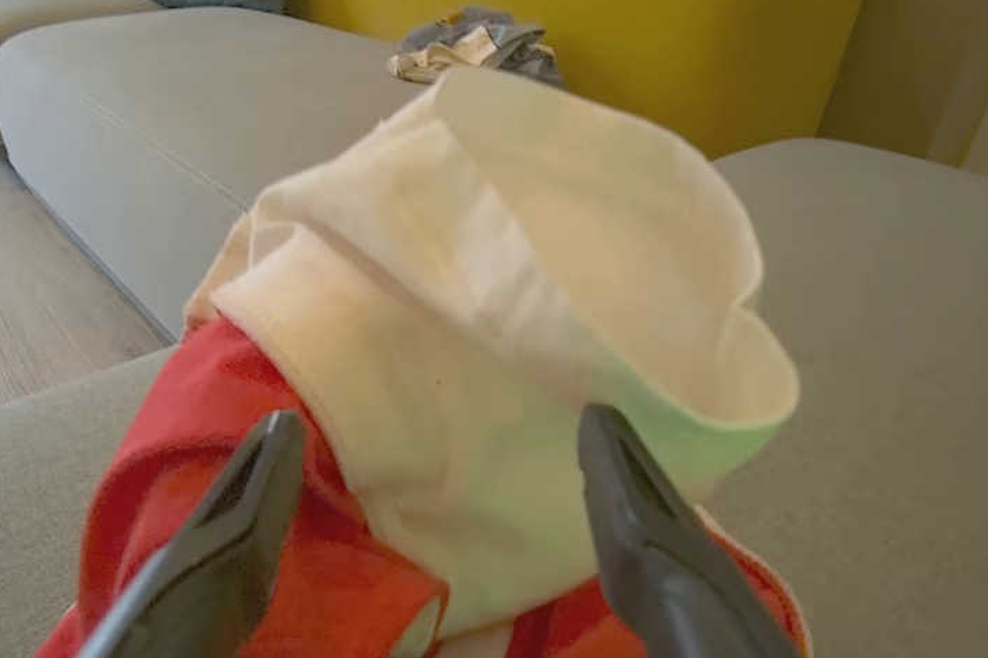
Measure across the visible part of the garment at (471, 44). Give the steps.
True span ≈ 17.9 cm
Endpoints: (401, 43), (549, 47)
Apparent span = √((549 − 401)² + (47 − 43)²) = 148 px
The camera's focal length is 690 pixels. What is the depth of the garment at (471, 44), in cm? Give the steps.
Distance from the camera = focal length × true span / apparent span = 690 × 17.9 / 148 = 83.5 cm
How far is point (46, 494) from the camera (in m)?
0.302
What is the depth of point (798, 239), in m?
0.516
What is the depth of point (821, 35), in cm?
78.9
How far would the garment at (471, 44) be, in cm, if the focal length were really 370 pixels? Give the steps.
Distance from the camera = focal length × true span / apparent span = 370 × 17.9 / 148 = 44.7 cm
